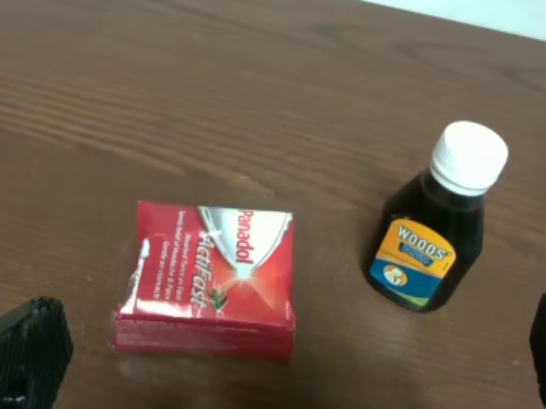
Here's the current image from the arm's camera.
[request] Would making a life-size cutout of the red box located at (x=210, y=287) as large as the white cap located at (x=471, y=153) really is require scaling it up? Return JSON.
[reply] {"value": "no"}
[request] Would it be wrong to call the red box located at (x=210, y=287) the larger one compared with the white cap located at (x=471, y=153)? Return JSON.
[reply] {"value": "no"}
[request] If the white cap located at (x=471, y=153) were knocked straight sideways toward the closer of the photo's left and right edges, which edge would it head for, right or left? Return JSON.
[reply] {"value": "right"}
